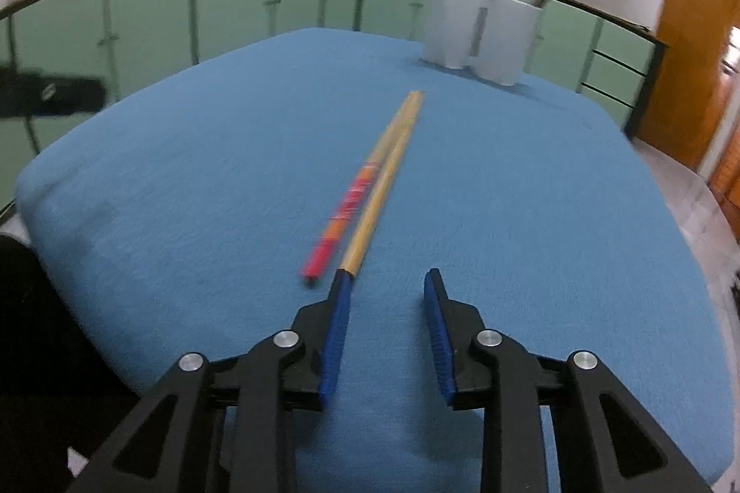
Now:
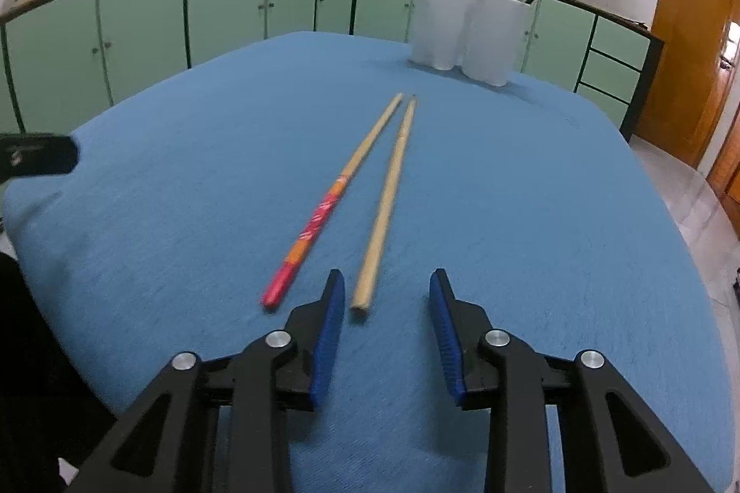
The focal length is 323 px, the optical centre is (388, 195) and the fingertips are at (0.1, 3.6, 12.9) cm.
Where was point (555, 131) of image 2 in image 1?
[564, 130]
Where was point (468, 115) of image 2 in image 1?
[481, 113]
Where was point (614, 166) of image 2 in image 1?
[618, 167]
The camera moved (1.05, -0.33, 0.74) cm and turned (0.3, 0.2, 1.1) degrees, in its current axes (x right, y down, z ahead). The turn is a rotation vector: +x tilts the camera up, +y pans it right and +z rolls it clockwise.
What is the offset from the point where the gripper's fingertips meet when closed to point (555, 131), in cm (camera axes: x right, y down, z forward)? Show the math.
In image 1: (564, 130)
Lens distortion: too large to triangulate
Depth ≈ 29.9 cm
Right of the camera ≈ 17.5 cm
Down from the camera ≈ -6.7 cm
From the fingertips = (right, down, depth) − fingertips = (17.5, -6.7, 29.9) − (0.1, 3.6, 12.9) = (17.4, -10.3, 17.0) cm
Between the fingers? no
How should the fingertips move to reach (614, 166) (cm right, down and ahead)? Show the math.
In image 1: (618, 167)
Lens distortion: too large to triangulate
Depth ≈ 26.2 cm
Right of the camera ≈ 22.5 cm
Down from the camera ≈ -2.9 cm
From the fingertips = (right, down, depth) − fingertips = (22.5, -2.9, 26.2) − (0.1, 3.6, 12.9) = (22.4, -6.5, 13.3) cm
Between the fingers? no
